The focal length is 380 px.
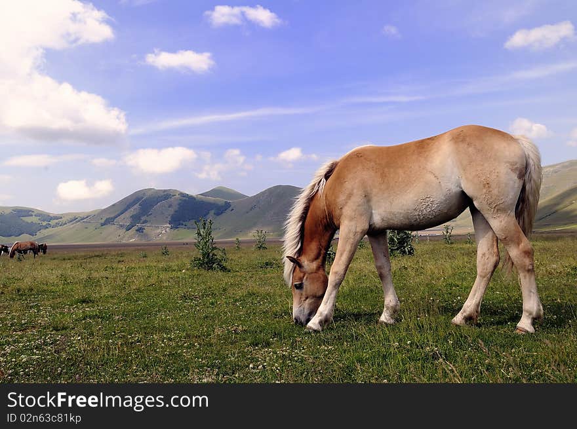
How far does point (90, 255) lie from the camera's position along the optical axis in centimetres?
4547

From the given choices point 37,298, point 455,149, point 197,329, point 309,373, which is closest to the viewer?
point 309,373

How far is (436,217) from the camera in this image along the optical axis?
698cm

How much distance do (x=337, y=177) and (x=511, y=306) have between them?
16.9 feet

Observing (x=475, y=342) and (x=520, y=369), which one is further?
(x=475, y=342)

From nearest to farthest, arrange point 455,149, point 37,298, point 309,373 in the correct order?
point 309,373, point 455,149, point 37,298

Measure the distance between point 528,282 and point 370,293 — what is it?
5429 millimetres

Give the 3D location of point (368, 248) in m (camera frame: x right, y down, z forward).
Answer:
(5.94, 2.54, 28.31)

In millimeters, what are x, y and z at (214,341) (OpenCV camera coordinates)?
(-1419, 2426, 7246)

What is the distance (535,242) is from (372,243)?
25287 mm

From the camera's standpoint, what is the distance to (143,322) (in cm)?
942

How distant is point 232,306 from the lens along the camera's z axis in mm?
10828

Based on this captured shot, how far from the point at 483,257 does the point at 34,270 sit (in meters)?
25.3

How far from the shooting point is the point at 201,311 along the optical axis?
1042 cm

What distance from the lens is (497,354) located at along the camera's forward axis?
5.45 m

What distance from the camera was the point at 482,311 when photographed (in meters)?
8.45

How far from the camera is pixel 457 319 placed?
709 cm

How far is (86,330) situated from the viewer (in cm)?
876

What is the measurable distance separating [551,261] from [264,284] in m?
11.4

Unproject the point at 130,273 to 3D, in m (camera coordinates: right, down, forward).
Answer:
(-8.29, 3.09, 19.89)

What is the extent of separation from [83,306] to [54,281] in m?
7.22
